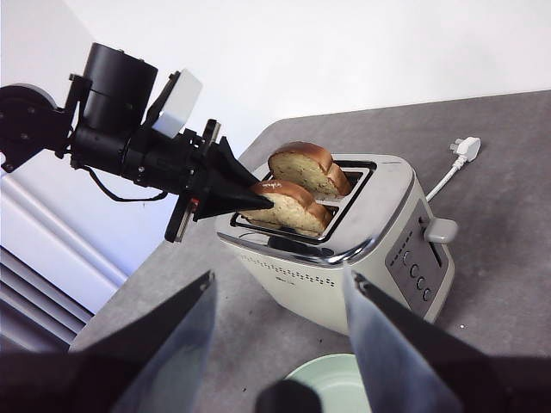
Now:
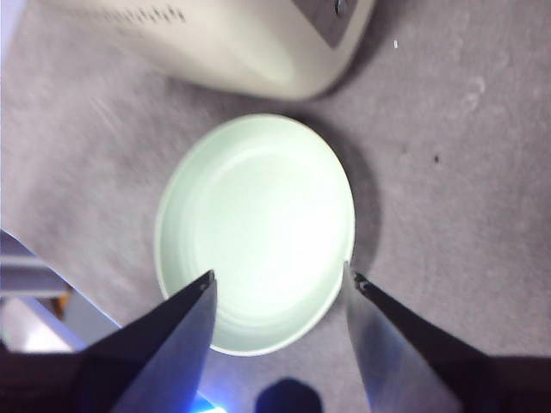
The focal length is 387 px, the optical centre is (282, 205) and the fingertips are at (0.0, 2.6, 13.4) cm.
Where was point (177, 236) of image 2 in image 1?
out of view
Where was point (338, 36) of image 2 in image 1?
[423, 313]
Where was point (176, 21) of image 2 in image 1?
[326, 285]
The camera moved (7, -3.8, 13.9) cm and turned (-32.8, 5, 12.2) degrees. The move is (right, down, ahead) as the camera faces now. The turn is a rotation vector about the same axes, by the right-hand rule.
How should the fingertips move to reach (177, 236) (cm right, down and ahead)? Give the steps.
In image 1: out of view, so can't triangulate
Depth ≈ 37.8 cm
Right of the camera = (x - centre x) × depth / focal length = (177 - 282) × 37.8 / 387 = -10.3 cm
Down from the camera = (y - centre y) × depth / focal length = (236 - 205) × 37.8 / 387 = 3.0 cm
Offset = (right, down, depth) - fingertips = (-10.3, 3.0, 37.8) - (0.0, 2.6, 13.4) = (-10.3, 0.4, 24.4) cm
Would the fingertips close on that exact spot? no
